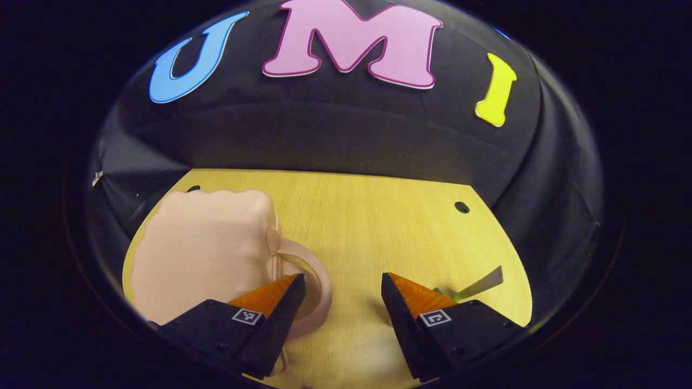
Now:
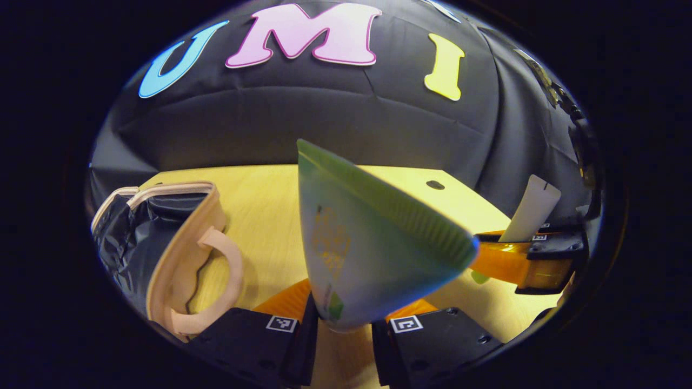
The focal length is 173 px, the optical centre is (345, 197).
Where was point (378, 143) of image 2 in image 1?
[420, 163]
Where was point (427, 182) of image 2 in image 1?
[455, 204]
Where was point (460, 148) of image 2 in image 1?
[489, 168]
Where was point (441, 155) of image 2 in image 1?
[472, 172]
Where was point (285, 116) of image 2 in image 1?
[337, 133]
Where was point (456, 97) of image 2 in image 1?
[500, 123]
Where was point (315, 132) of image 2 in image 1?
[366, 150]
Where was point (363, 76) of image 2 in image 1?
[417, 100]
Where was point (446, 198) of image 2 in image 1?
[467, 221]
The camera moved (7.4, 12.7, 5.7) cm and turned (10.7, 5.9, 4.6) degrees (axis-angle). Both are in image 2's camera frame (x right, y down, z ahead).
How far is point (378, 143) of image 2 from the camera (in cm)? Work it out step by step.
Match in image 1: (420, 163)
Lens distortion: too large to triangulate
Estimated depth ≈ 44.6 cm
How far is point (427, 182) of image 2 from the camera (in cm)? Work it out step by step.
Match in image 1: (455, 204)
Lens distortion: too large to triangulate
Estimated depth ≈ 42.7 cm
